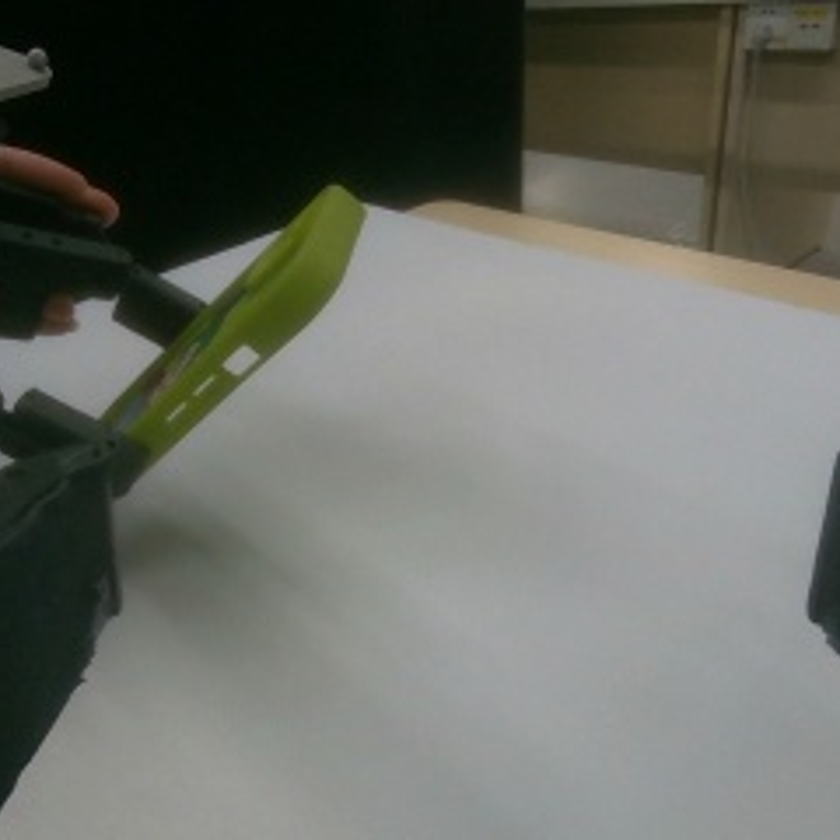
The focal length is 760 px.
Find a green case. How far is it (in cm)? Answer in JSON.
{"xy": [236, 323], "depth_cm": 20.6}
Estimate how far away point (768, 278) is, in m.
0.505
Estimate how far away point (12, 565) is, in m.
0.068
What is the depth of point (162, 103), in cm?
101.5
